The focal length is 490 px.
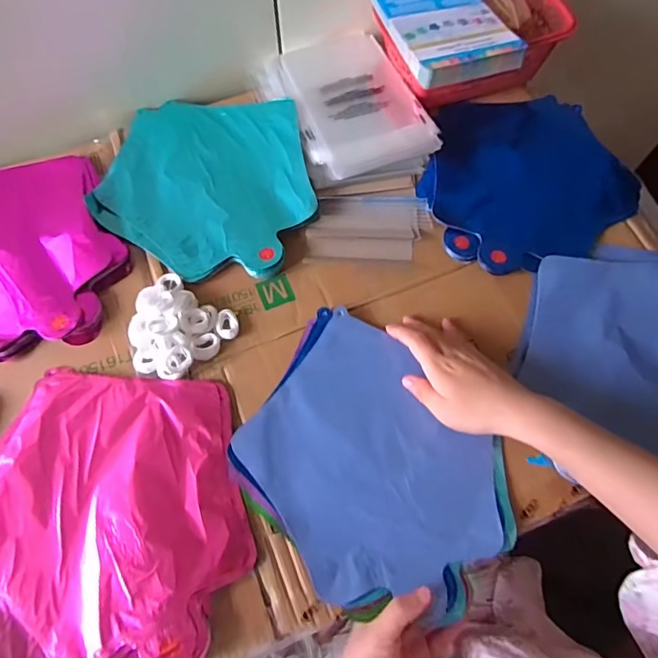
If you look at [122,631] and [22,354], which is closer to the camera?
[122,631]

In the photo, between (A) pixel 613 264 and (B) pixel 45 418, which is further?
(A) pixel 613 264

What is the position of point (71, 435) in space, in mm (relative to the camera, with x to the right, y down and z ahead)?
(-234, 97, 442)

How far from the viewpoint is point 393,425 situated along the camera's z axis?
0.455m

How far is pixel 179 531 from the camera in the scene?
410 mm

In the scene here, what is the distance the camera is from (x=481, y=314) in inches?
19.61

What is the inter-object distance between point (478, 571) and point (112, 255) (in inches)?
20.81

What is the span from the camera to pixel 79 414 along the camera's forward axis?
448 millimetres

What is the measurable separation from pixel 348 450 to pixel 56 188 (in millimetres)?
439

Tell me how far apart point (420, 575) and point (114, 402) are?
12.30 inches

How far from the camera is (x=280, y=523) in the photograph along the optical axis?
0.424 m

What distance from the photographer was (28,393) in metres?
0.465

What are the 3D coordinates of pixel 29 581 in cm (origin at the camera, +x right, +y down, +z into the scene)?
(-24.7, 20.8, 40.1)

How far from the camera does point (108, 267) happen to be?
1.685ft

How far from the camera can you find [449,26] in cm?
52.4

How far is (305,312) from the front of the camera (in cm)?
49.4

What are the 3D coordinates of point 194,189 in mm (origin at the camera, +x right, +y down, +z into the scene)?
(-153, -157, 551)

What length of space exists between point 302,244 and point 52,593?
15.15 inches

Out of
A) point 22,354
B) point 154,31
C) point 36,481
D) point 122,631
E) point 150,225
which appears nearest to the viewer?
point 122,631

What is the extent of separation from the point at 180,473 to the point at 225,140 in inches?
15.02

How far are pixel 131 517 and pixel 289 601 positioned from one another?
0.151 metres

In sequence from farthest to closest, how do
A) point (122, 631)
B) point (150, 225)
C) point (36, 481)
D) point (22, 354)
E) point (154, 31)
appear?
point (154, 31), point (150, 225), point (22, 354), point (36, 481), point (122, 631)
